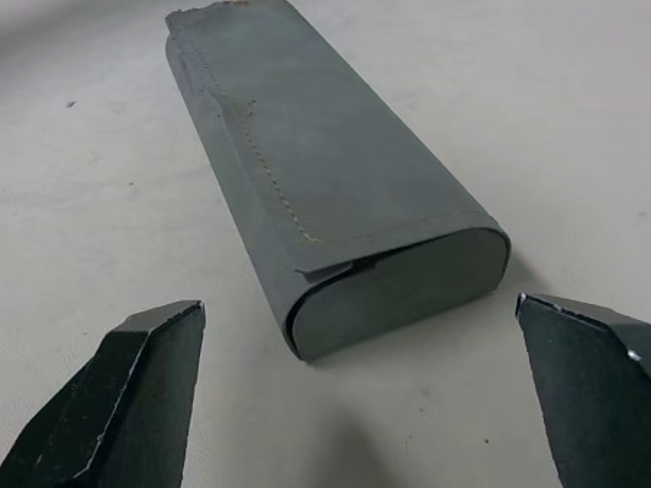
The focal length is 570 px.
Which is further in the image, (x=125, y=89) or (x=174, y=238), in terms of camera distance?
(x=125, y=89)

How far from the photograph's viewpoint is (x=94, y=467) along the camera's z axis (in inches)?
2.29

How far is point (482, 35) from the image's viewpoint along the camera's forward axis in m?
0.235

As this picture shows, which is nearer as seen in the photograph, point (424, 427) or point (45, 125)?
point (424, 427)

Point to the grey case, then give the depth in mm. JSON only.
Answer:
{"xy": [324, 222], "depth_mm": 124}

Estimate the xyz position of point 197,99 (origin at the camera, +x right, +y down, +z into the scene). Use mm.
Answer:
(-39, -44, 172)

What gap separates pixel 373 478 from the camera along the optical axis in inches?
4.52

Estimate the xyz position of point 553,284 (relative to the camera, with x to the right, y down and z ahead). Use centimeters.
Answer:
(5.7, 1.0, 14.7)

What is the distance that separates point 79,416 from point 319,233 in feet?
0.221

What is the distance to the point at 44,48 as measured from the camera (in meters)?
0.257

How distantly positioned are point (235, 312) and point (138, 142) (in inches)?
3.46

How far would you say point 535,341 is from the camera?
0.100m

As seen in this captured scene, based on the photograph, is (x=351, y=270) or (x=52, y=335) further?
(x=52, y=335)

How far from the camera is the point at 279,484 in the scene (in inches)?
4.53

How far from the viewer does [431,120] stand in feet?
0.649

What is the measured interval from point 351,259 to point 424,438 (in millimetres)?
41

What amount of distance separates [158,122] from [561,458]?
6.86 inches

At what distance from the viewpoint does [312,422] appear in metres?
0.124
